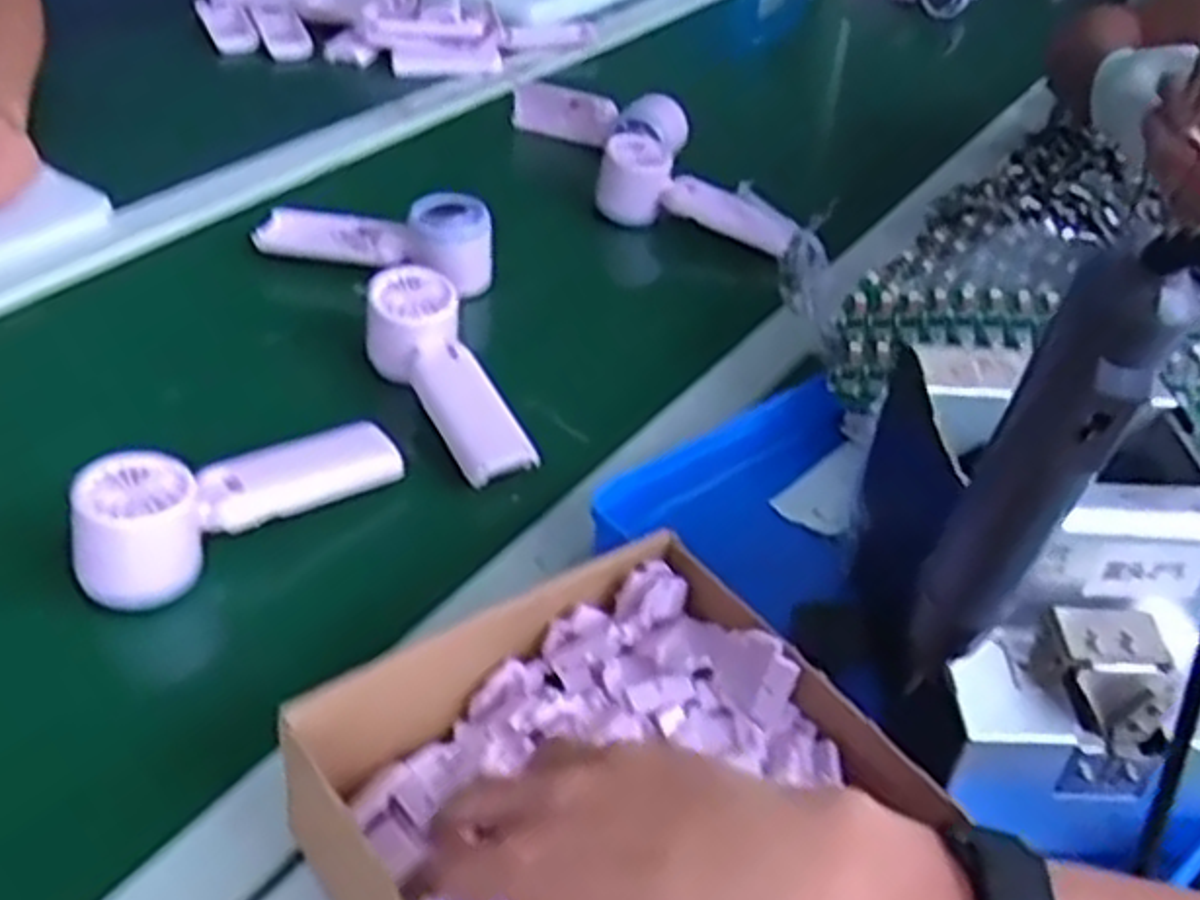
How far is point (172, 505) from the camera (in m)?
0.58
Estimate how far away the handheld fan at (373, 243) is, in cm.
82.0
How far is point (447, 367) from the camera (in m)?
0.68
